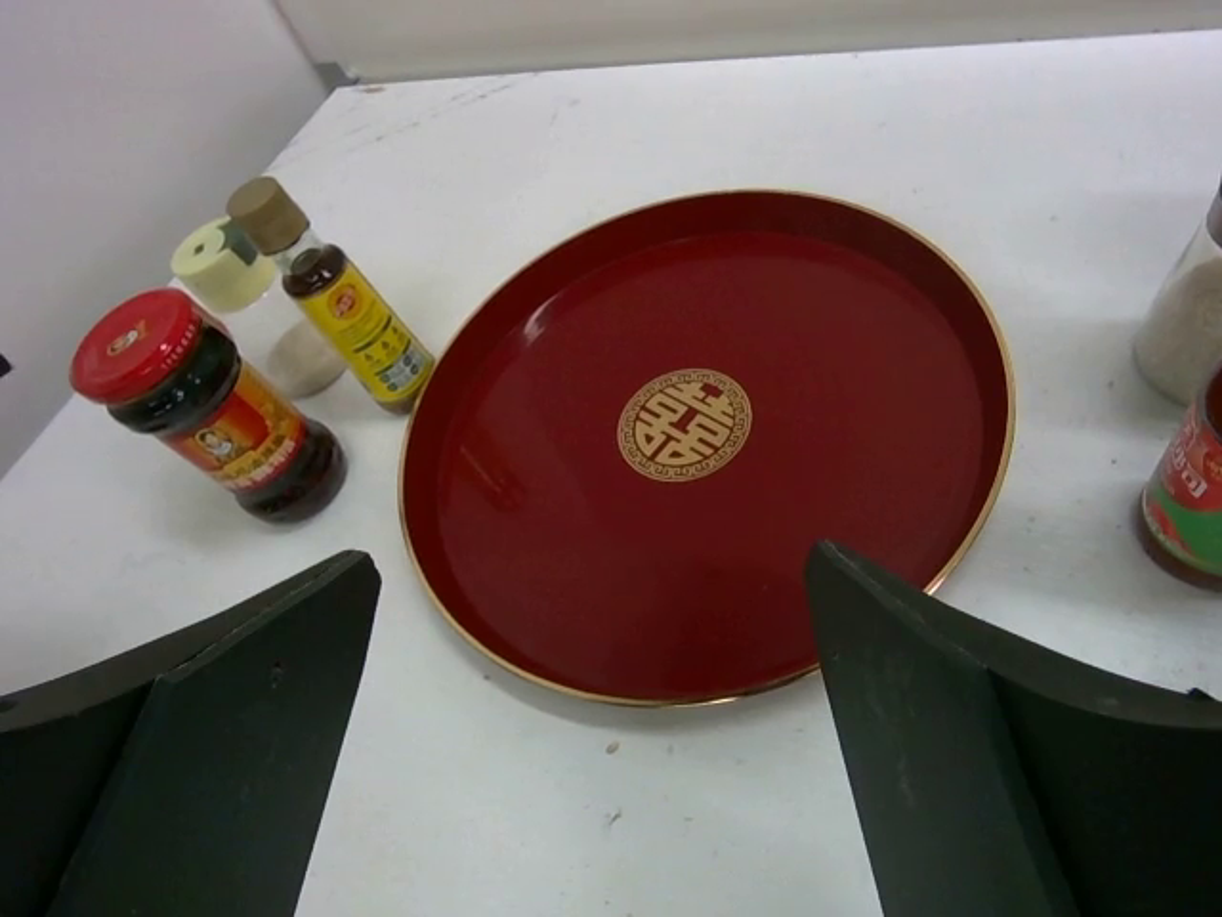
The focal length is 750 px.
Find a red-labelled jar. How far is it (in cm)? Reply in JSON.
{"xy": [1188, 480], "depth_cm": 24.9}
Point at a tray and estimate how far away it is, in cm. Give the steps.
Location: (841, 344)
Edge pixels: (447, 614), (964, 274)
Size in pixels = √((964 - 447)² + (614 - 274)²) = 619 px
Actual size ≈ 29.3 cm
Distance from the camera = focal length × actual size / size in pixels = 750 × 29.3 / 619 = 35.5 cm
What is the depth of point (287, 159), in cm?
69.5
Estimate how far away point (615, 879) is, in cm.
28.7
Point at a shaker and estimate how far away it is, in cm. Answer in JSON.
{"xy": [1184, 316], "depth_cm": 29.6}
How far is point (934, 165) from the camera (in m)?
0.44
